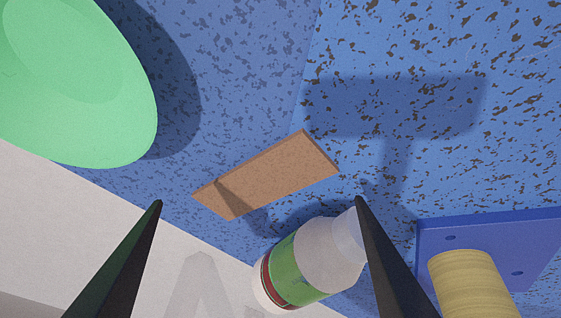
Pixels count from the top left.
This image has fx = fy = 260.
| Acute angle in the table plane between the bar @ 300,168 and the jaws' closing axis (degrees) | 39° |
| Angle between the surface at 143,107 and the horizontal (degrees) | 42° |
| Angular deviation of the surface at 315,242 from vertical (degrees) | 12° |
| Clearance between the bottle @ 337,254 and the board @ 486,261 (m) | 0.032 m |
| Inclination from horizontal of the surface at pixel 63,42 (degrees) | 0° |
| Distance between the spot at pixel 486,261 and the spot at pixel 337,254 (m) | 0.110 m |
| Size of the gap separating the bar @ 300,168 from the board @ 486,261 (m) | 0.073 m |
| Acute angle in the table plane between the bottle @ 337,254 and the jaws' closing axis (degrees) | 58° |
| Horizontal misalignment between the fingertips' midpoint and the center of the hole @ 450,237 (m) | 0.135 m |
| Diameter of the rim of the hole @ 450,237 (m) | 0.006 m |
